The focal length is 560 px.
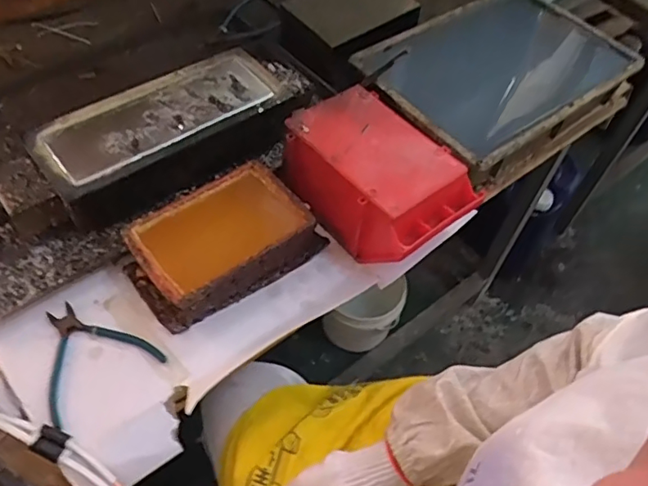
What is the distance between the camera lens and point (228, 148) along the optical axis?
30.77 inches

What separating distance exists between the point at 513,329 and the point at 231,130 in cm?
113.2

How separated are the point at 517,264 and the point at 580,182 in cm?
29.7

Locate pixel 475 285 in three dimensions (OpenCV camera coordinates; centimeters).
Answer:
(42.1, 11.9, 154.2)

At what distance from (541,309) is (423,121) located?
1.00 metres

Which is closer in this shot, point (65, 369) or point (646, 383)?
point (646, 383)

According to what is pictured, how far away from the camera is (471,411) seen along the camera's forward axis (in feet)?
1.56

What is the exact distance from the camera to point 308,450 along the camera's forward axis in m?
0.58

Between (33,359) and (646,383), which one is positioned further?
(33,359)

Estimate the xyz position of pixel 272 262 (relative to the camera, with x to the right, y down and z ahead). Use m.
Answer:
(-0.064, 0.024, 0.689)

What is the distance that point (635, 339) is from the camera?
0.41 m

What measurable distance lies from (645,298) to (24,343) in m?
2.01

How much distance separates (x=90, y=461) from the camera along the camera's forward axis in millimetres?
566

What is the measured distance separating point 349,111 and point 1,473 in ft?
1.83

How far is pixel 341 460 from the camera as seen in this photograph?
502 millimetres

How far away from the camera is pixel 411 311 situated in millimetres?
1792

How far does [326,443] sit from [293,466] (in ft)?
0.14

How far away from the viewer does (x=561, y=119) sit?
87.5cm

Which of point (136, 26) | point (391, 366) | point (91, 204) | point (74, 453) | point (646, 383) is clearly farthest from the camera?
point (391, 366)

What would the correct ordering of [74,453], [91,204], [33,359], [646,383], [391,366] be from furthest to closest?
1. [391,366]
2. [91,204]
3. [33,359]
4. [74,453]
5. [646,383]

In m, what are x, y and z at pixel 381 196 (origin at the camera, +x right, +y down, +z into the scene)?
(0.067, -0.054, 0.649)

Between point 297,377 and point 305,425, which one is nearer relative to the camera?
point 305,425

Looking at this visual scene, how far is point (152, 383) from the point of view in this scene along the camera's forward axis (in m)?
0.62
